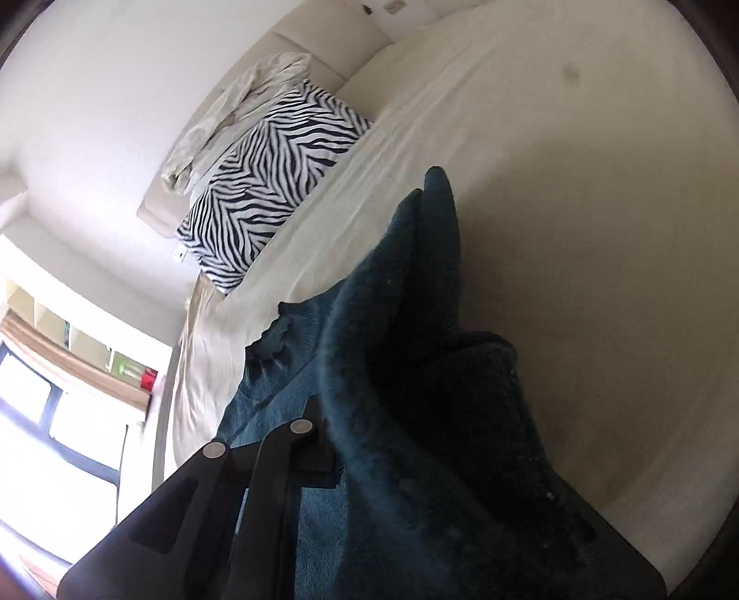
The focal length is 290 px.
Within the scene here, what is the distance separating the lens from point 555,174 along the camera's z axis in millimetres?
173

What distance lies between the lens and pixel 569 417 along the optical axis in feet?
0.35

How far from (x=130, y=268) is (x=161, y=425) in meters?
1.26

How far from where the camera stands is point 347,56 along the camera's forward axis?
3.918ft

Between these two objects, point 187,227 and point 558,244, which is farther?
point 187,227

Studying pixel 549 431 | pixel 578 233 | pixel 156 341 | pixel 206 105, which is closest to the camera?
pixel 549 431

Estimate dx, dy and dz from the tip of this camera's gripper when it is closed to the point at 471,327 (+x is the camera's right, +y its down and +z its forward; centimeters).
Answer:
(7.1, -1.7, 4.9)

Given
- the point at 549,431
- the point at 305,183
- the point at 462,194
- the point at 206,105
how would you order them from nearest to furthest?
the point at 549,431, the point at 462,194, the point at 305,183, the point at 206,105

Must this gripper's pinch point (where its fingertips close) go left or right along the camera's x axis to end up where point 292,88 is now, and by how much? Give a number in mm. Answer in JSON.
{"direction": "left", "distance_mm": 170}

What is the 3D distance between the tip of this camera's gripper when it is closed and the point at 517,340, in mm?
93

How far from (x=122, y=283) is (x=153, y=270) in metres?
0.34

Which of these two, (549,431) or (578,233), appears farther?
(578,233)

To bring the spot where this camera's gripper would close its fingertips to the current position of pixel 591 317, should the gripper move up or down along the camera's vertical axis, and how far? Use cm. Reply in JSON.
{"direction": "up", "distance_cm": 2.6}

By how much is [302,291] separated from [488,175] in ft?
0.91

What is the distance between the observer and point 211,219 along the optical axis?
608 mm

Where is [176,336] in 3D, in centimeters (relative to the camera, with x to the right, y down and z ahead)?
(-142.4, 29.6, 186.5)

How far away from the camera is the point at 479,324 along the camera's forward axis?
174 mm

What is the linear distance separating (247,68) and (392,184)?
151.1cm

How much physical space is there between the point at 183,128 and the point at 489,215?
1.85m

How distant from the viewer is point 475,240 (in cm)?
21.2

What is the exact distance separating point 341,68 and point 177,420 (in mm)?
1773

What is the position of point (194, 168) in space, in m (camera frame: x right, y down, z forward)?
(-0.518, -0.402, 0.712)

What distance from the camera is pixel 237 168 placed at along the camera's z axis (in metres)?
0.57

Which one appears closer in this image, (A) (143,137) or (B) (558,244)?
(B) (558,244)

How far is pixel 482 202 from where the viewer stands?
0.22m

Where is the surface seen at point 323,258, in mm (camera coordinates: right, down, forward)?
(-52, -54, 386)

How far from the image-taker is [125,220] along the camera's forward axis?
1.48 meters
